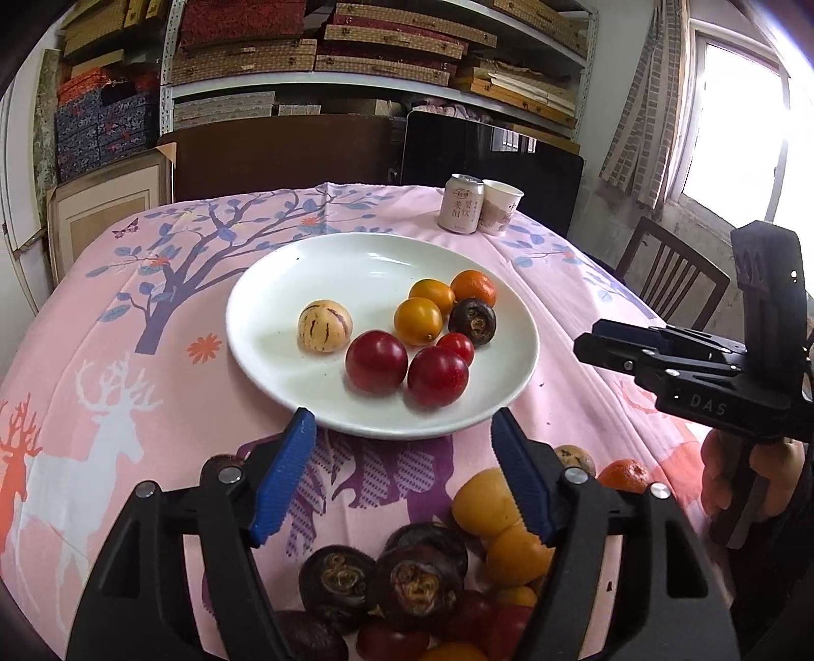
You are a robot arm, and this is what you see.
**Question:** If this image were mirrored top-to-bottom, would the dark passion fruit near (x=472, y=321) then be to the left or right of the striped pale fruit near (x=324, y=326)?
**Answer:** Right.

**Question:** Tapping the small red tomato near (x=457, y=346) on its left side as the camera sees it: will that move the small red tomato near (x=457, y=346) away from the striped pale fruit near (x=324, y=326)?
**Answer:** Yes.

